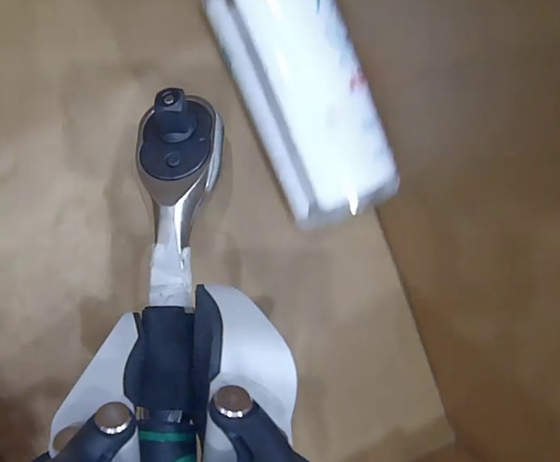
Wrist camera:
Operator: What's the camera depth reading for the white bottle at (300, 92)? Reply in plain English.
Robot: The white bottle at (300, 92) lies at roughly 15 centimeters from the camera.
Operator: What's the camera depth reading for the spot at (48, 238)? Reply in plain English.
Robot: The spot at (48, 238) lies at roughly 15 centimeters from the camera.
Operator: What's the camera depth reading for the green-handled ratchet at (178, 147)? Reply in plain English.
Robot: The green-handled ratchet at (178, 147) lies at roughly 13 centimeters from the camera.
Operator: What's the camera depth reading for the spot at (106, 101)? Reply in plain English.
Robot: The spot at (106, 101) lies at roughly 16 centimeters from the camera.
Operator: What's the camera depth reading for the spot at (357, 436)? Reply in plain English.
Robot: The spot at (357, 436) lies at roughly 20 centimeters from the camera.
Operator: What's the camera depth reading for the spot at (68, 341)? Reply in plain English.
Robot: The spot at (68, 341) lies at roughly 16 centimeters from the camera.
